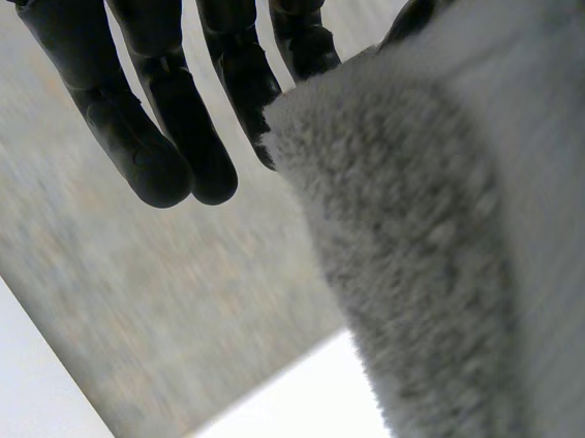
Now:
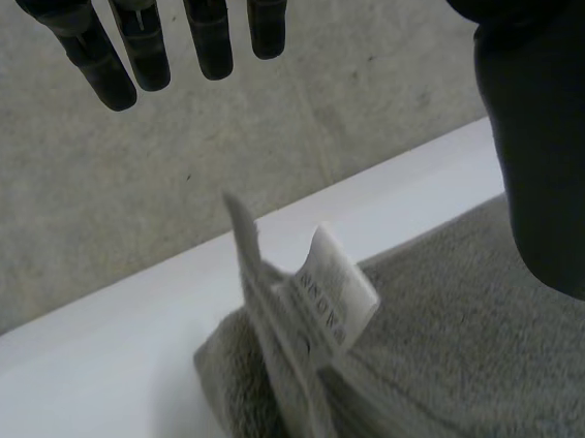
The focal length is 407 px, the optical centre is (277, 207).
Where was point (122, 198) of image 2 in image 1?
[240, 323]
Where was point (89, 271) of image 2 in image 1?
[223, 389]
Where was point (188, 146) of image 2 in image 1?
[286, 267]
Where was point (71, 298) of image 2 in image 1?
[212, 415]
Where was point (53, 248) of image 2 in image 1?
[192, 375]
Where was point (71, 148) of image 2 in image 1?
[194, 289]
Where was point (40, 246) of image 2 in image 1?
[182, 375]
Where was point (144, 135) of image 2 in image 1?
[249, 266]
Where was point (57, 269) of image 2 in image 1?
[197, 392]
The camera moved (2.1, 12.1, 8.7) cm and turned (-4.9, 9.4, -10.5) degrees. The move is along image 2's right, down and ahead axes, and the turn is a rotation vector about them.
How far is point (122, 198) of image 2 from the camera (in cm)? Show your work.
In image 1: (240, 323)
Lens distortion: small
Corrected for the turn = (240, 323) rotated by (4.9, -9.4, 10.5) degrees = (155, 275)
Shift in y = 275 - 198 = 77 px
Pixels from centre = 275 - 207 = 68 px
Depth = (focal length * move down - pixels from centre * move ahead) / shift = (407 * 12.1 - 68 * 8.7) / 77 = (4924.7 - 591.6) / 77 = 4333.1 / 77 = 56.3 cm
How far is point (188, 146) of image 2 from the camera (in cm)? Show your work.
In image 1: (286, 267)
Lens distortion: small
Corrected for the turn = (286, 267) rotated by (4.9, -9.4, 10.5) degrees = (211, 227)
Shift in y = 227 - 146 = 81 px
Pixels from centre = 227 - 207 = 20 px
Depth = (focal length * move down - pixels from centre * move ahead) / shift = (407 * 12.1 - 20 * 8.7) / 81 = (4924.7 - 174) / 81 = 4750.7 / 81 = 58.7 cm
